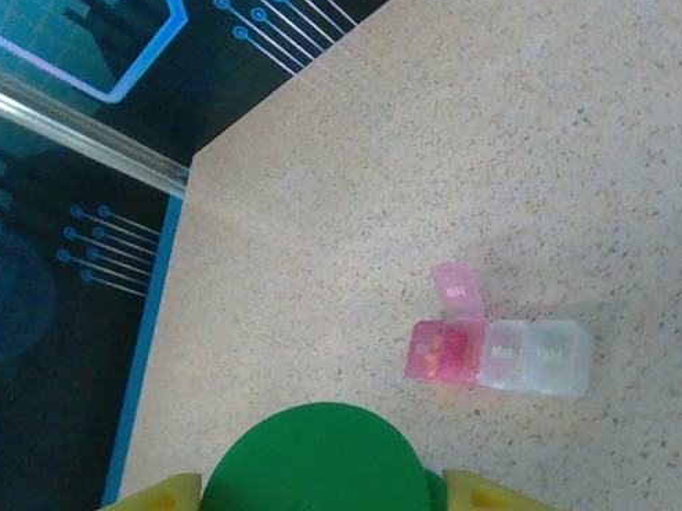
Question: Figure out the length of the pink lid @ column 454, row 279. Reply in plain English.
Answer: I'd guess 3.7cm.

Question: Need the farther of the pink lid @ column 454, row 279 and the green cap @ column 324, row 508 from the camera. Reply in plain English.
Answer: The pink lid is the farther one.

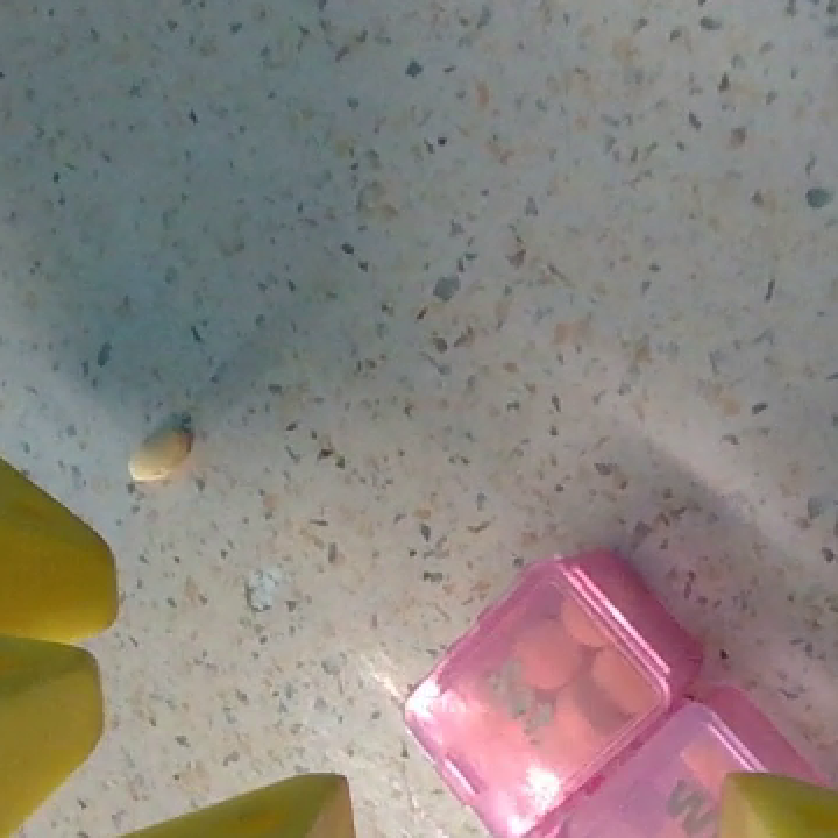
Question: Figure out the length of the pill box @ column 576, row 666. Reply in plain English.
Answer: I'd guess 4.2cm.

